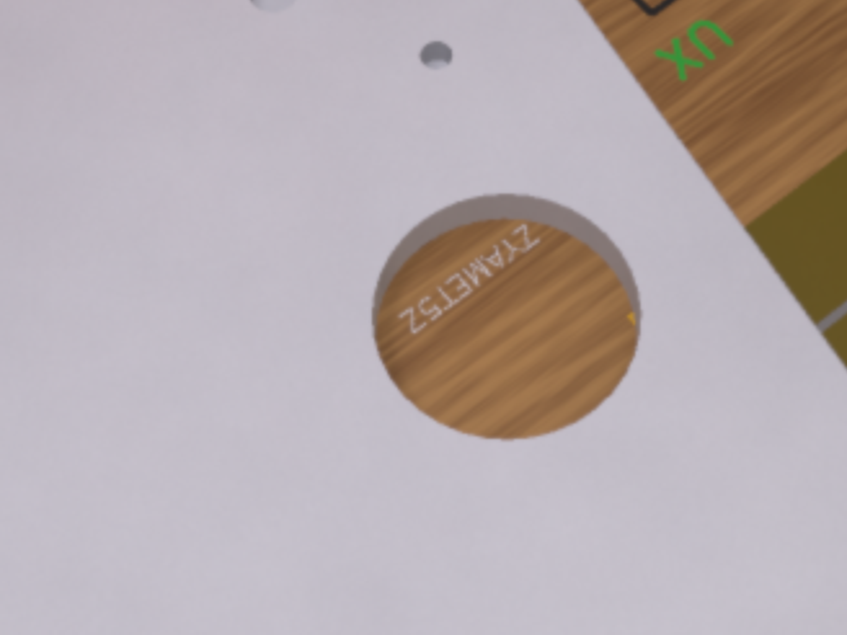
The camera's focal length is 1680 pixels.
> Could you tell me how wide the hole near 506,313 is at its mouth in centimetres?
4.5
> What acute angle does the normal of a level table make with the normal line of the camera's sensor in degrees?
24
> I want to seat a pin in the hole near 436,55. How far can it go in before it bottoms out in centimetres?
0.6
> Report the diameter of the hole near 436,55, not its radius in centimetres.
0.6
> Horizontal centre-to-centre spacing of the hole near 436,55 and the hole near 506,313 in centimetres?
5.2
